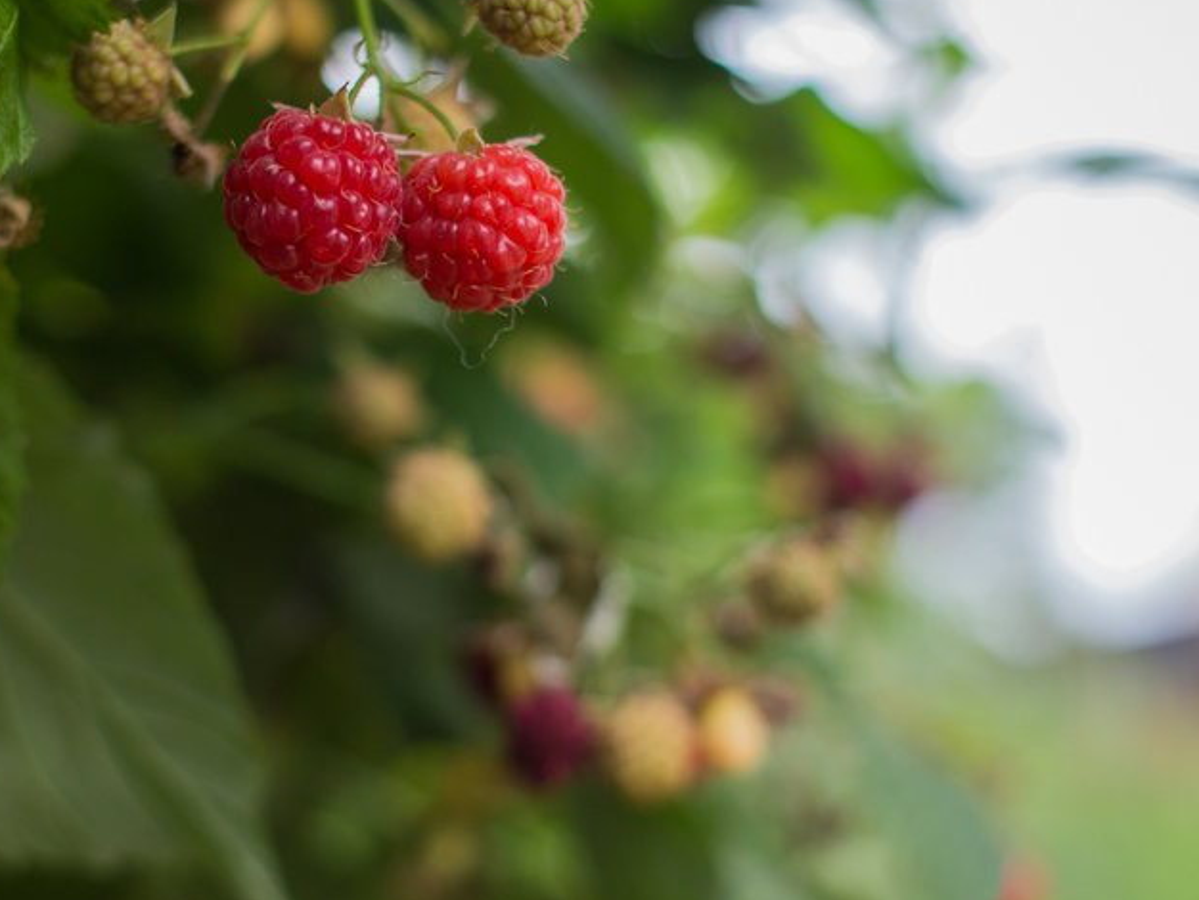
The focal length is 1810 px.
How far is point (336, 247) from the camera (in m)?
0.172
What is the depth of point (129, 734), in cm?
24.6
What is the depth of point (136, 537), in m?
0.239
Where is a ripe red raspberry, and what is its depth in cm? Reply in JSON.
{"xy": [315, 196], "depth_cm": 17.2}
